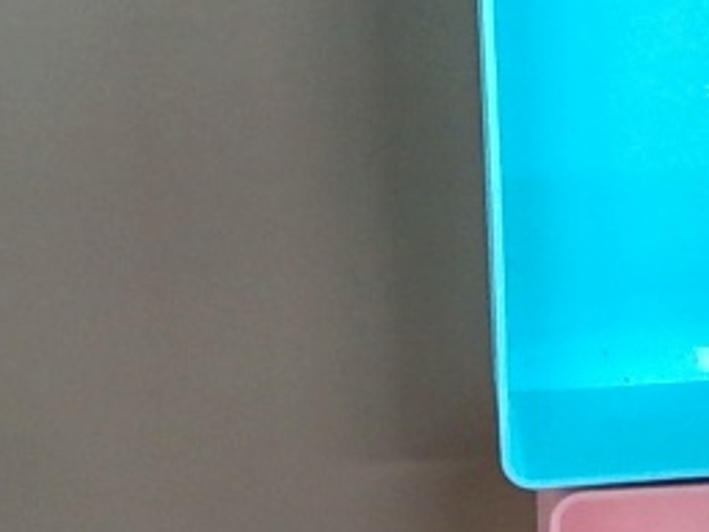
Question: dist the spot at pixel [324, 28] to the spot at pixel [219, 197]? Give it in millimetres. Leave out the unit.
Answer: 100

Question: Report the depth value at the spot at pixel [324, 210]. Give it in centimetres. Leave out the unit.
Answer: 55.1

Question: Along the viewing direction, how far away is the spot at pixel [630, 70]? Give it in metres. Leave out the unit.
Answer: 0.537

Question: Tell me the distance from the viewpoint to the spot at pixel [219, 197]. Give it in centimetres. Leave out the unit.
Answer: 54.9

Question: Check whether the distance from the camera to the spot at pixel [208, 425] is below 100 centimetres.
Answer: Yep.

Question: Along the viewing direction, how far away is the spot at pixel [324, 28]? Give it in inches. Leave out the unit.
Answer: 21.0

